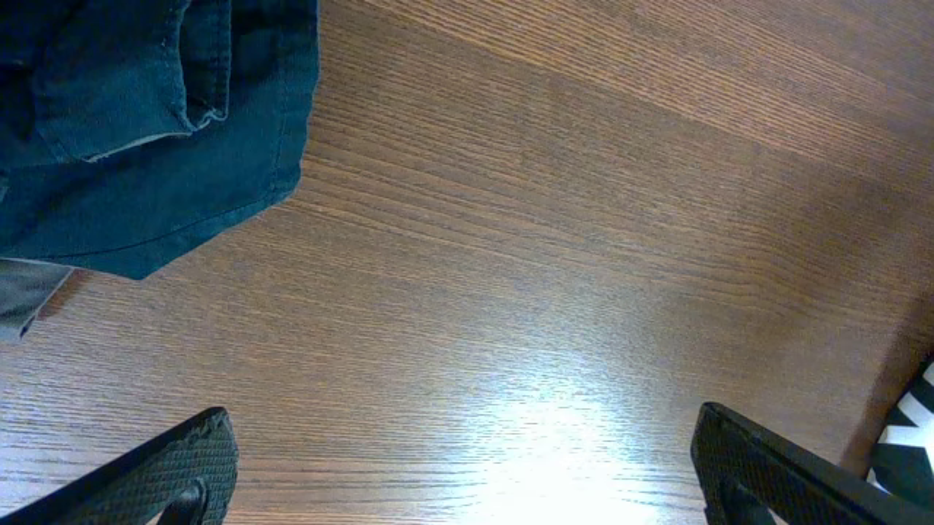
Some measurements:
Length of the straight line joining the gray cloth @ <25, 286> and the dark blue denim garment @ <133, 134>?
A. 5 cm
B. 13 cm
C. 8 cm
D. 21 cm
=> B
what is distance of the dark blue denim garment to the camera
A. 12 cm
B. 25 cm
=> A
